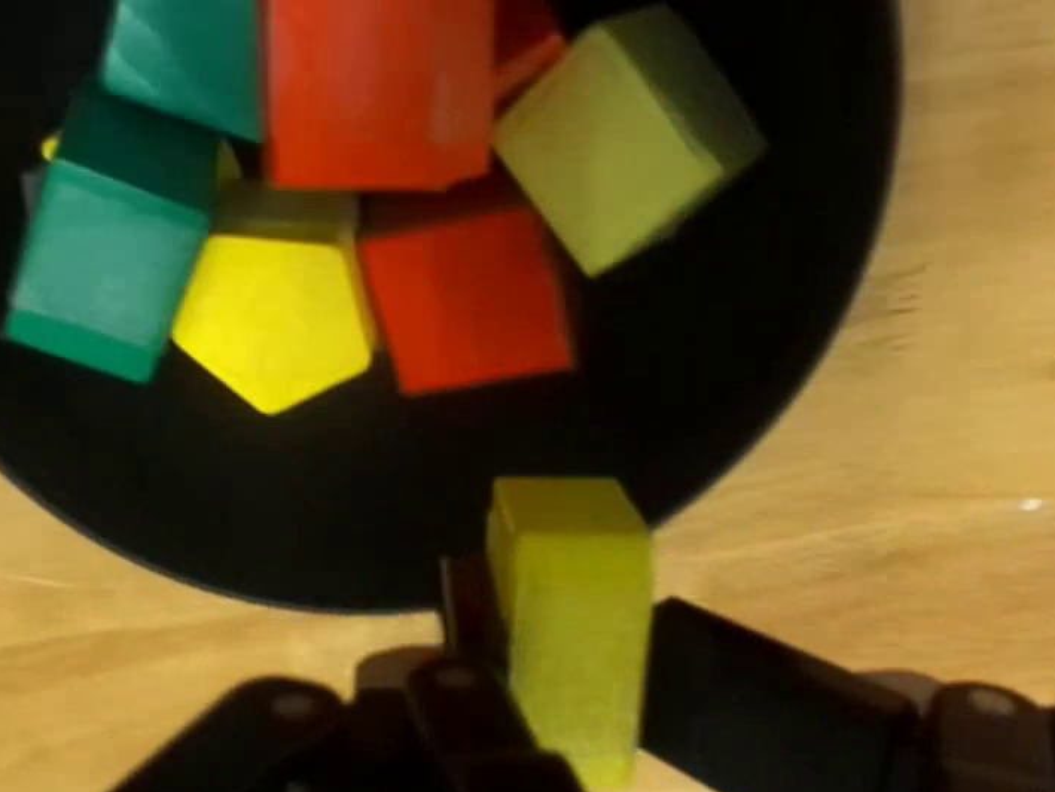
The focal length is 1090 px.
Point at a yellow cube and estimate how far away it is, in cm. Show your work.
Position in the image: (579, 612)
Edge pixels: (505, 635), (649, 635)
Size in pixels = 649 − 505 = 144 px
True size ≈ 1.9 cm
Depth = focal length × true size / size in pixels = 1090 × 1.9 / 144 = 14.4 cm
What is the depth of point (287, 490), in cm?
24.4
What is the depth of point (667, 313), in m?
0.23
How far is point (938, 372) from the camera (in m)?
0.27
